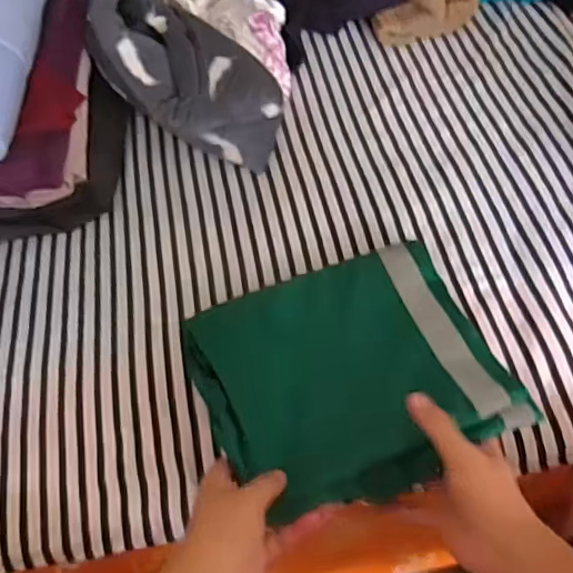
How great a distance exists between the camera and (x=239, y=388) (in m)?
0.60

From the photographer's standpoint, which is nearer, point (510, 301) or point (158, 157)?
point (510, 301)

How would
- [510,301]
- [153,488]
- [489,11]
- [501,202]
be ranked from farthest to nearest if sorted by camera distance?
1. [489,11]
2. [501,202]
3. [510,301]
4. [153,488]

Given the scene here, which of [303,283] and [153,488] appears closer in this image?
[153,488]

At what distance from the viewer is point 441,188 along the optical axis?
0.79 metres

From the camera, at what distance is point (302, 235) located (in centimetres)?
76.5

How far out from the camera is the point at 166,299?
29.00 inches

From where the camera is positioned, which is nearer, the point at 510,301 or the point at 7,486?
the point at 7,486

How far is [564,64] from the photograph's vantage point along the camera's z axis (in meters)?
0.89

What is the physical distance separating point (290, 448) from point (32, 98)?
1.571 feet

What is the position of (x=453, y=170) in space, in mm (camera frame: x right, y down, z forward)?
(212, -151, 803)

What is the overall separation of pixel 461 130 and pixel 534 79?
149 millimetres

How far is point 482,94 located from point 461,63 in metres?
0.07

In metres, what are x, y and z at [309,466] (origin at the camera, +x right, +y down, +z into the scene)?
(0.018, 0.150, 0.545)

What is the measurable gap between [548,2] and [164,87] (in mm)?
613

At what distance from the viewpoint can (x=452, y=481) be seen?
0.51m

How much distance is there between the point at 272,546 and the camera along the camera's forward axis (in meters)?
0.52

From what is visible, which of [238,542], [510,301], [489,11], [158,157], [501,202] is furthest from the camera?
[489,11]

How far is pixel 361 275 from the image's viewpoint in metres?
0.70

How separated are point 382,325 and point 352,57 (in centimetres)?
49.5

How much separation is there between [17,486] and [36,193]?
0.33m

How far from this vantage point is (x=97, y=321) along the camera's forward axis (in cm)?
72.4

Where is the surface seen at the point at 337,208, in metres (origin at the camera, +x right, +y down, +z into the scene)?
(0.062, -0.100, 0.781)
